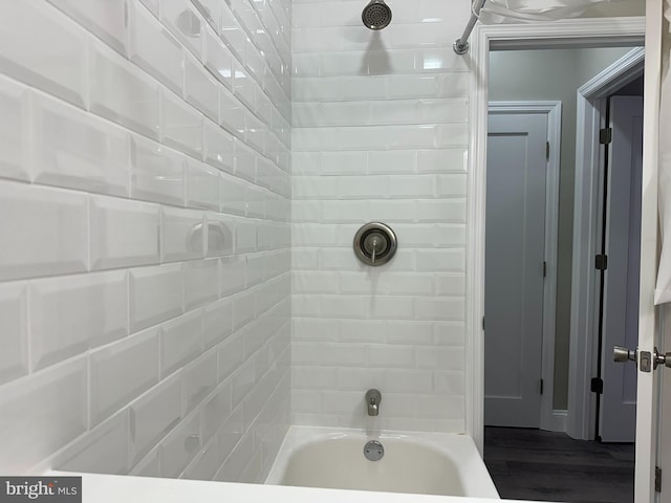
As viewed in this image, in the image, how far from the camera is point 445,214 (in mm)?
1626

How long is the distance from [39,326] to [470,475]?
139 centimetres

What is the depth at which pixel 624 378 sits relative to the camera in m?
2.68

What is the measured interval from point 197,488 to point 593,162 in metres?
2.98

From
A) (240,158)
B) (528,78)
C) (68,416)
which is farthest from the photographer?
(528,78)

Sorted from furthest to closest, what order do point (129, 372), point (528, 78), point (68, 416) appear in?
point (528, 78), point (129, 372), point (68, 416)

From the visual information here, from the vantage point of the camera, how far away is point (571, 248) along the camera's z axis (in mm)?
2762

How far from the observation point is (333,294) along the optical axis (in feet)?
5.55

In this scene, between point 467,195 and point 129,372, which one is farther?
point 467,195

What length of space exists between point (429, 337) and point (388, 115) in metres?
0.89

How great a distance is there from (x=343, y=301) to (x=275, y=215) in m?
0.49

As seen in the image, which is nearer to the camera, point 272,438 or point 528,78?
point 272,438

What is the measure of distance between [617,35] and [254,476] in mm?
1973

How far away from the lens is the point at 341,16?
163 centimetres

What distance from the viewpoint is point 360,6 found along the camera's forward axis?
163 centimetres

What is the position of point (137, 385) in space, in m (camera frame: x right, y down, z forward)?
(-0.29, 0.19, 0.61)

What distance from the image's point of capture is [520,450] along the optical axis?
8.60 ft

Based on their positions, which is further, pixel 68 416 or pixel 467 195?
pixel 467 195

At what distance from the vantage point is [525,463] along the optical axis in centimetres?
248

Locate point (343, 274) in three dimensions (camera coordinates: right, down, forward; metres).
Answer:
(0.03, 0.09, 1.68)

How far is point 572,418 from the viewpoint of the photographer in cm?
277

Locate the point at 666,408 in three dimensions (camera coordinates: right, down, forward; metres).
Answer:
(1.01, 0.48, 1.27)

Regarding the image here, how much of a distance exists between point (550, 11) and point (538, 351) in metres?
2.22
